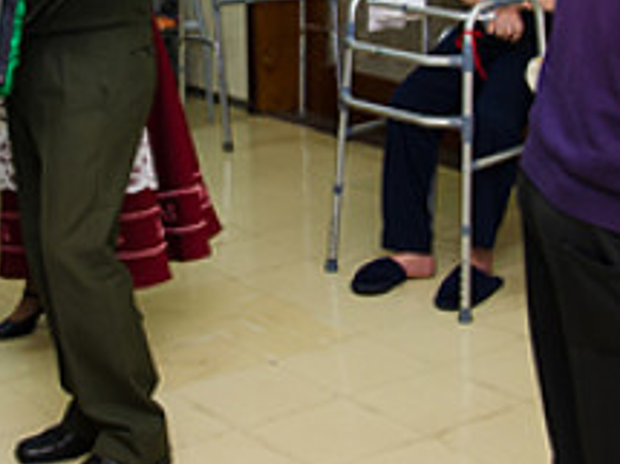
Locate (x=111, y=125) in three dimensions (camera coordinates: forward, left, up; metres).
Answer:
(3.29, 0.39, 0.21)

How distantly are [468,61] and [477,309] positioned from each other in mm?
667

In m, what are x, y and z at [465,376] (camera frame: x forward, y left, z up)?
(4.03, -0.36, -0.34)

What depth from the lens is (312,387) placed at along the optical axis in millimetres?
3981

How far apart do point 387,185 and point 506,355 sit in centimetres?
74

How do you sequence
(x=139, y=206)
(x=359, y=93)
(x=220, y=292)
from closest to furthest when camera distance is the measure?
(x=139, y=206), (x=220, y=292), (x=359, y=93)

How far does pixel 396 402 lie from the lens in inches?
153

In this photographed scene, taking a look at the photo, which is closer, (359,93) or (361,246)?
(361,246)

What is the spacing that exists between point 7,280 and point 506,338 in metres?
1.43

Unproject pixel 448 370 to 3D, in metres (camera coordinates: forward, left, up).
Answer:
(4.06, -0.33, -0.33)

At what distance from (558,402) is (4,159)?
1969 millimetres

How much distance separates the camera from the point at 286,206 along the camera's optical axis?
18.0 feet

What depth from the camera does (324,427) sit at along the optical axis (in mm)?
3753

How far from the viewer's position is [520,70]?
466 centimetres

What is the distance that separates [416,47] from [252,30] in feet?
2.69

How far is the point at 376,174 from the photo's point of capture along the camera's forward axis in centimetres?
582

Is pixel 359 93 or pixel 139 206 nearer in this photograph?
pixel 139 206

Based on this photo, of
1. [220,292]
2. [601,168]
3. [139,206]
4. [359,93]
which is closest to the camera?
[601,168]

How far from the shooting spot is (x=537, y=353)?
258 cm

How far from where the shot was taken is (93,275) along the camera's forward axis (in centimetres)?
332

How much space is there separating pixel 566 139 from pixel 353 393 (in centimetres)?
170

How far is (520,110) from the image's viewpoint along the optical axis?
15.0 ft
